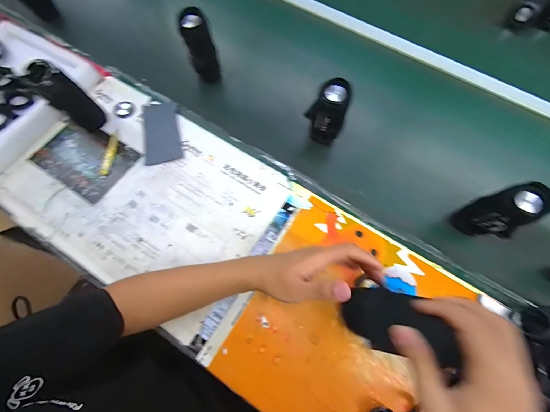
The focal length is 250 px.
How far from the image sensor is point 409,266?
48.2cm

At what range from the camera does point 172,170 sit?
542 mm

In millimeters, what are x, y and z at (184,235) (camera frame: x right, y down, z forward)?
(-179, 58, 491)

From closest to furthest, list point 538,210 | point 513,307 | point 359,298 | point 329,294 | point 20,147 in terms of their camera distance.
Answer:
1. point 329,294
2. point 359,298
3. point 538,210
4. point 513,307
5. point 20,147

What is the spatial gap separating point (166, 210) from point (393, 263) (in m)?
0.471

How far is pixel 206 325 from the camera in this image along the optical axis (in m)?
0.438

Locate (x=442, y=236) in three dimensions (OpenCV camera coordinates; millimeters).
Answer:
(374, 69, 557)

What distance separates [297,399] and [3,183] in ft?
2.355

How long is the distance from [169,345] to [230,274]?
0.217m

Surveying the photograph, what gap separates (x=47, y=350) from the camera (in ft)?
1.060

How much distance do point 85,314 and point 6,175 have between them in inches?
16.44

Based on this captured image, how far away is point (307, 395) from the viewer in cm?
40.8

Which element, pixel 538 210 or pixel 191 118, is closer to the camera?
pixel 538 210

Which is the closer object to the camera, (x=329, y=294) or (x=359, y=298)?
(x=329, y=294)

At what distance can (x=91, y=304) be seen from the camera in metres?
0.353

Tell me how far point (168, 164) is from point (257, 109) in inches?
13.64

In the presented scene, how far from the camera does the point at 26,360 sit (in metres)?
0.310

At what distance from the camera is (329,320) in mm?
445

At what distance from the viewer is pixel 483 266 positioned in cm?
99.2

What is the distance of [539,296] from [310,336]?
50.7 centimetres

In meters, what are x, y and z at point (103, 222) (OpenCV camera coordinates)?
(-0.344, 0.034, 0.500)

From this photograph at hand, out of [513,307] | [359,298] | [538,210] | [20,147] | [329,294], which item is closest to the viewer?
[329,294]

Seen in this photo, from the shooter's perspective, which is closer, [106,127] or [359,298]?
[359,298]
